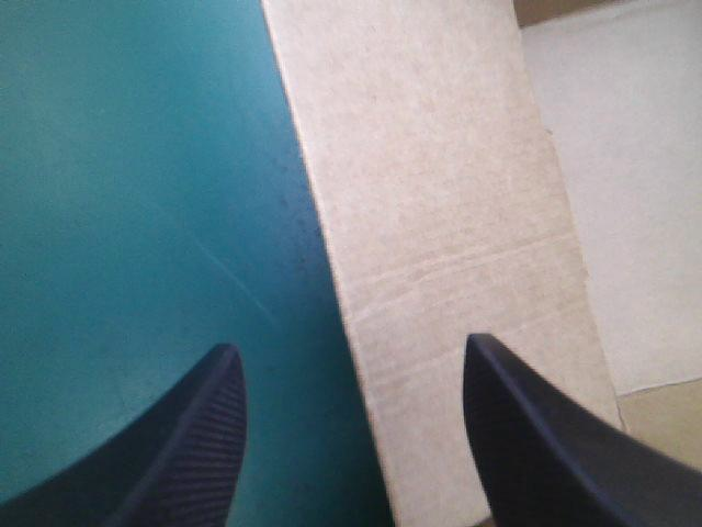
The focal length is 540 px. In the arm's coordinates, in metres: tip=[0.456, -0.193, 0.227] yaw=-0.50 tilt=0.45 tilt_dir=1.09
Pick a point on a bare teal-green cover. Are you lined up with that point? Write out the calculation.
Bare teal-green cover: pixel (133, 165)
Spot straight below the gripper: (354, 326)
Offset right in the picture ≈ -0.109 m
Offset up in the picture ≈ 0.083 m
Picture right, in the arm's axes = (cos(yaw), sin(yaw)) = (cos(-0.50), sin(-0.50)) = (0.878, -0.479)
Picture up, in the arm's axes = (-sin(yaw), cos(yaw)) = (0.479, 0.878)
Move = offset right × picture right + offset up × picture up = -0.109 × (0.878, -0.479) + 0.083 × (0.479, 0.878) = (-0.056, 0.125) m
Target = tip + move = (0.456, -0.193) + (-0.056, 0.125) = (0.400, -0.068) m
Distance to move = √((-0.056)² + 0.125²) = 0.137 m
Lined up (within 0.02 m)? 0.137 ≥ 0.02, so no
